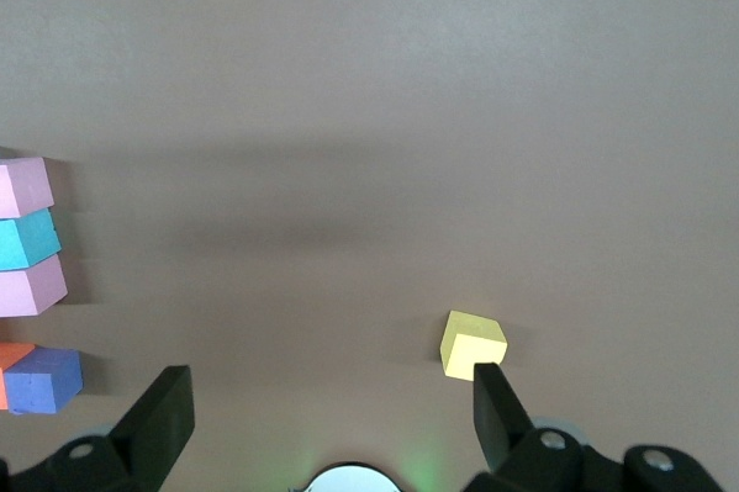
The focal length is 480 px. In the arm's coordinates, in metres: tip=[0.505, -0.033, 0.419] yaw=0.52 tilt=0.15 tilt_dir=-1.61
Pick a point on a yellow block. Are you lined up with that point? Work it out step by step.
Yellow block: at (474, 338)
Where the gripper would land: (380, 164)
Offset right in the image: about 0.111 m
Offset up in the image: about -0.200 m
Image right, in the arm's axes = (cos(yaw), sin(yaw)) = (cos(0.52), sin(0.52)) = (0.868, 0.497)
Image up, in the arm's axes = (-sin(yaw), cos(yaw)) = (-0.497, 0.868)
Move = offset right * image right + offset up * image up = 0.111 * (0.868, 0.497) + (-0.200) * (-0.497, 0.868) = (0.196, -0.118) m
Target = tip + move = (0.505, -0.033) + (0.196, -0.118) = (0.701, -0.151) m
Distance to move = sqrt(0.196^2 + (-0.118)^2) = 0.229 m
Lined up (within 0.02 m)? 0.229 >= 0.02, so no
